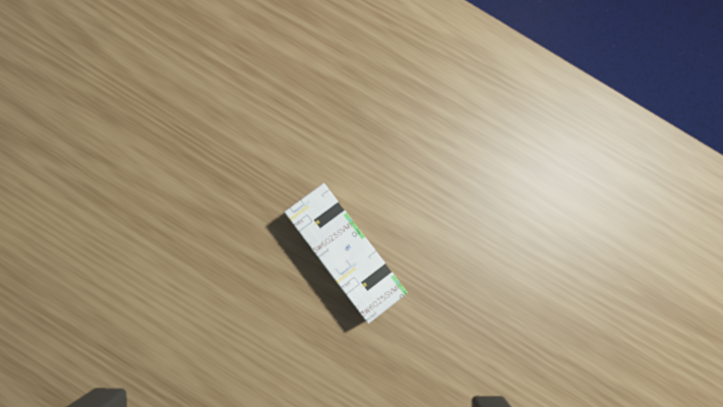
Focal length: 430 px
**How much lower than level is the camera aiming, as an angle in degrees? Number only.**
79

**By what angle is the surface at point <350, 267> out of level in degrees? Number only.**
0

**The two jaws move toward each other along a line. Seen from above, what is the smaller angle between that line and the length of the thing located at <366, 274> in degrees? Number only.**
51

